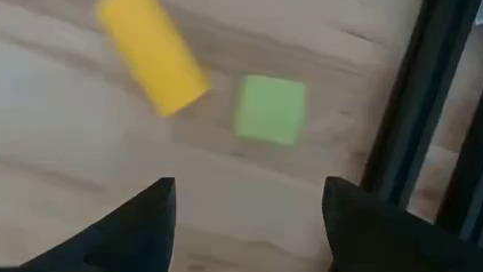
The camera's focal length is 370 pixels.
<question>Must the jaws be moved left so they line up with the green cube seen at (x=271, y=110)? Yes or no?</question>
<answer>No</answer>
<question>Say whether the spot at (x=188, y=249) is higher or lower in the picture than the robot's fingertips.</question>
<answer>Lower</answer>
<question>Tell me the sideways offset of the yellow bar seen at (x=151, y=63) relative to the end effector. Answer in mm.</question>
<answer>40 mm to the left</answer>
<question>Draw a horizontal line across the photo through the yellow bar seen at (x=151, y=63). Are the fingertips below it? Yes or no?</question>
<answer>Yes</answer>
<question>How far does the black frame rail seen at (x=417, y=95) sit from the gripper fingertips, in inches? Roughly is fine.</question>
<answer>5 in</answer>
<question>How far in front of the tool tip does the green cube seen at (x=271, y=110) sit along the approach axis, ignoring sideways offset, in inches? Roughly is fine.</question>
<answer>3 in</answer>
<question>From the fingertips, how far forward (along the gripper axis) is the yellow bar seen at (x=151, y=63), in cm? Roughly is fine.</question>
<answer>8 cm</answer>
